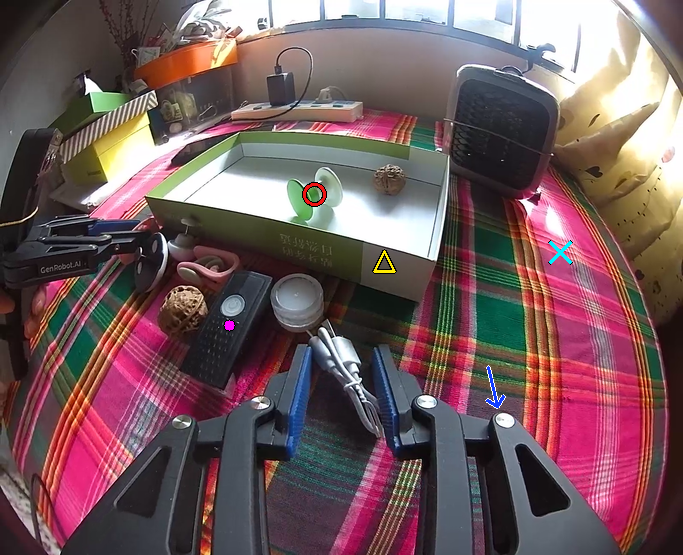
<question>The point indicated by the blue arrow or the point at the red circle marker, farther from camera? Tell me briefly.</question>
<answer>The point at the red circle marker sits farther back.</answer>
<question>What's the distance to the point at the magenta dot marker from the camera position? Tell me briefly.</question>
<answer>About 4.6 inches from the camera.</answer>
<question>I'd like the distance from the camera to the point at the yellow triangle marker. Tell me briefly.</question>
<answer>I'd say 5.3 inches.</answer>
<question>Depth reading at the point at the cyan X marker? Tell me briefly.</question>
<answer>Depth: 7.1 inches.</answer>
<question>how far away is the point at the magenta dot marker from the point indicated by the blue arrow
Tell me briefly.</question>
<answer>Close to 5.6 inches.</answer>
